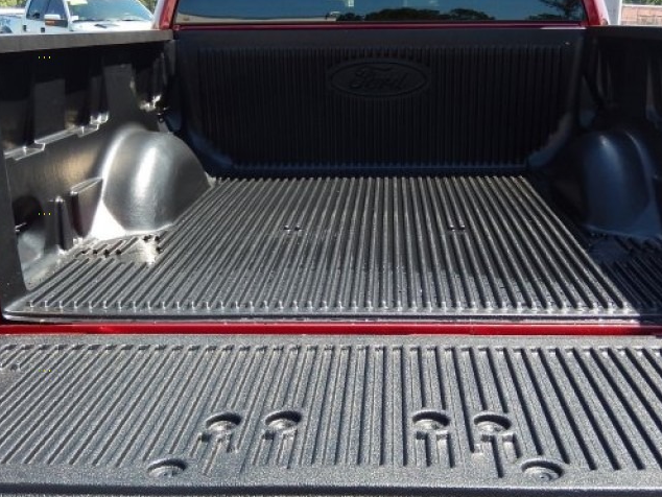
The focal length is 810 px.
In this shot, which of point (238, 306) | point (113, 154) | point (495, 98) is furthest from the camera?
point (495, 98)

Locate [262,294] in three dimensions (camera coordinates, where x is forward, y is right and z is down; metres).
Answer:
(2.42, -0.20, 0.14)

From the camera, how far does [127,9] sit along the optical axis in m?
18.5

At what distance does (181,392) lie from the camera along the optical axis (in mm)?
1903

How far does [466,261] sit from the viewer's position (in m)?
2.66

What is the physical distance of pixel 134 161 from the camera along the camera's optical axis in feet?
10.2

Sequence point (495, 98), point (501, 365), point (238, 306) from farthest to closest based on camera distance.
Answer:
point (495, 98), point (238, 306), point (501, 365)

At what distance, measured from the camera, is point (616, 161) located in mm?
2990

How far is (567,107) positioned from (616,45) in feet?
1.52

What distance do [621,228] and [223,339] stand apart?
1509mm

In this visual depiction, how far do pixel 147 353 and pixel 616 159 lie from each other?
6.16 ft

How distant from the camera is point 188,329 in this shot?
88.4 inches

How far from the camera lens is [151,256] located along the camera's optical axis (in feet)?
9.18

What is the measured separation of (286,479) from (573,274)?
134cm

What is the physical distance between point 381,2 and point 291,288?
192cm

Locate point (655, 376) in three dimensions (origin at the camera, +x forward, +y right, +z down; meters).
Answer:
(1.88, 0.76, 0.30)

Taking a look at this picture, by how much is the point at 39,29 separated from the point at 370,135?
16563mm

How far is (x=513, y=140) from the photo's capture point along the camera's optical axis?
375 centimetres

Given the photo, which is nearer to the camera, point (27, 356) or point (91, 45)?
point (27, 356)

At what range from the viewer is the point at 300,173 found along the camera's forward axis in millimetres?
3851

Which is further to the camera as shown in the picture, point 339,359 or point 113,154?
point 113,154

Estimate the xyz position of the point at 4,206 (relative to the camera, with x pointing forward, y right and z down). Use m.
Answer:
(2.21, -0.87, -0.11)

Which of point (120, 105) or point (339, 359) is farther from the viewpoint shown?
point (120, 105)
